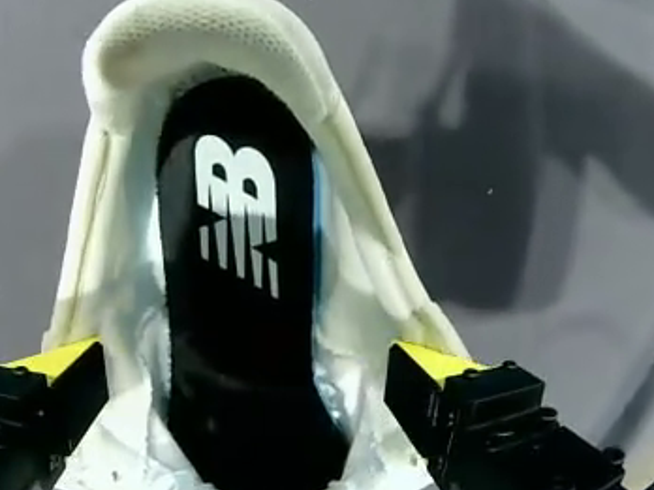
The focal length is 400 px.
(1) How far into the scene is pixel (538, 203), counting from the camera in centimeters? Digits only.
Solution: 21.1
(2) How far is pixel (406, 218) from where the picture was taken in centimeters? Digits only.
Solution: 19.3
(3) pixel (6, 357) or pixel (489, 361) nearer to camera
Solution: pixel (6, 357)
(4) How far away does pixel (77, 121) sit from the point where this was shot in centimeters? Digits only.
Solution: 15.0
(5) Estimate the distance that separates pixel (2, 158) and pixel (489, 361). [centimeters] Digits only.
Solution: 29.5
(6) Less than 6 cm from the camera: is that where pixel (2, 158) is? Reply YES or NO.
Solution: NO
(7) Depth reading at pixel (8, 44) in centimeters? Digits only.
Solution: 13.1
